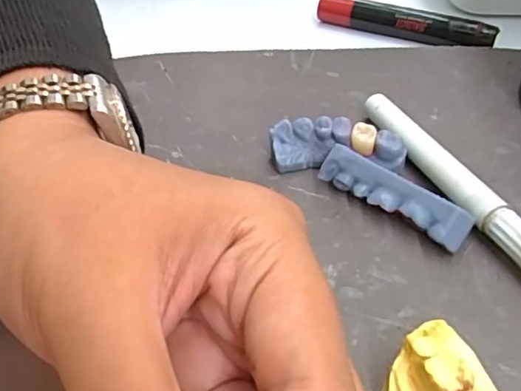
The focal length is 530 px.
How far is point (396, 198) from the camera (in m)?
0.180
